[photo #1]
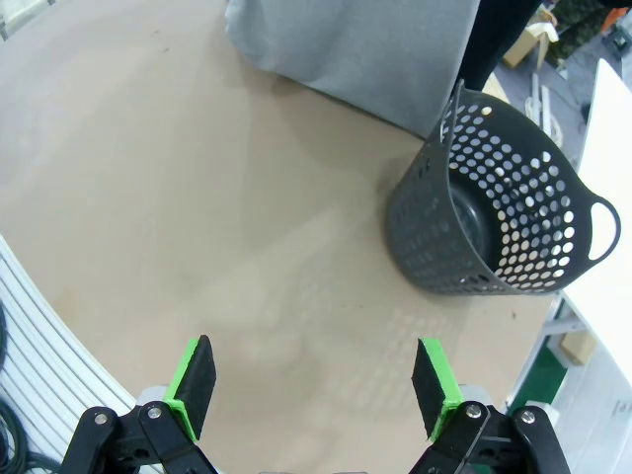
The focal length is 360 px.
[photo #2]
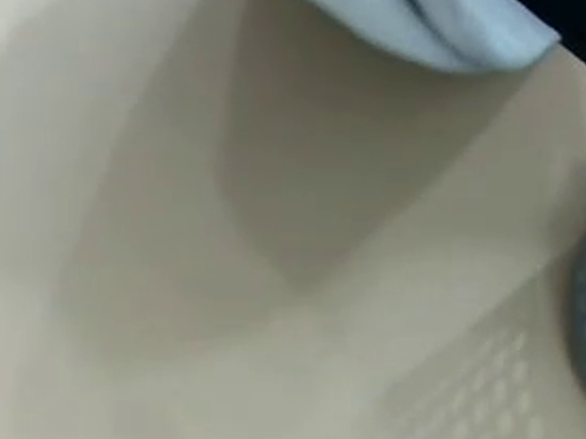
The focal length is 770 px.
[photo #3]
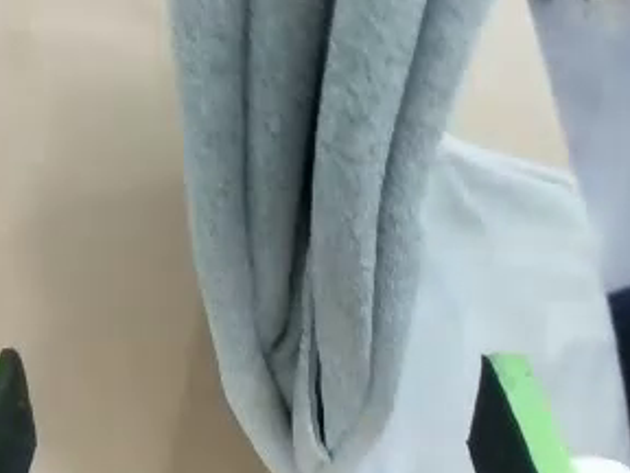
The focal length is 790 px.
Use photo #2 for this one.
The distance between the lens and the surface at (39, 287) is nineteen inches.
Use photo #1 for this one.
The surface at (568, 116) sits seventy-eight inches from the camera.
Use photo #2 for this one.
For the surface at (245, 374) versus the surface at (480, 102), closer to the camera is the surface at (245, 374).
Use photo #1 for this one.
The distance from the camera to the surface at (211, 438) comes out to sixteen inches.
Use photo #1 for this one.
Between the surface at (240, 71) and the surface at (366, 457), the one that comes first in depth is the surface at (366, 457).
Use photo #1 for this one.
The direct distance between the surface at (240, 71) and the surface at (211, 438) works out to twenty-two inches.
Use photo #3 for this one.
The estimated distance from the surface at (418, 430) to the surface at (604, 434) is six inches.
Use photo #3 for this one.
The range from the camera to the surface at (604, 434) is twenty-two inches.
